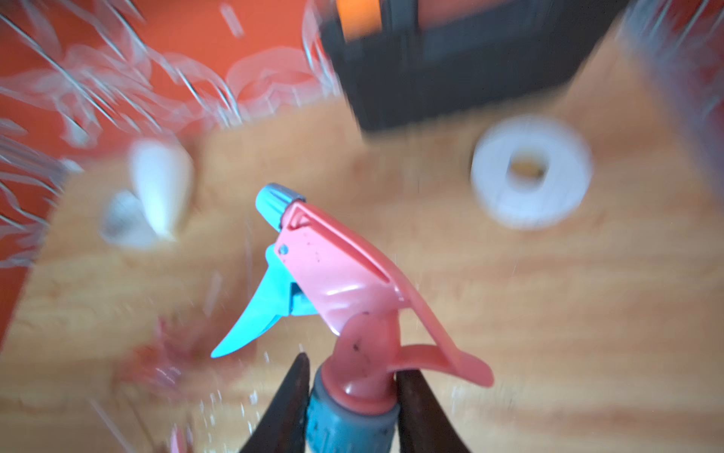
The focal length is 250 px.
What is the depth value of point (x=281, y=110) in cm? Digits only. 50.0
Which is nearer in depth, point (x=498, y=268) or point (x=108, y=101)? point (x=498, y=268)
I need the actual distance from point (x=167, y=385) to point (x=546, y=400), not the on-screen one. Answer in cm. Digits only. 47.5
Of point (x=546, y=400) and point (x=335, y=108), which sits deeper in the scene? point (x=335, y=108)
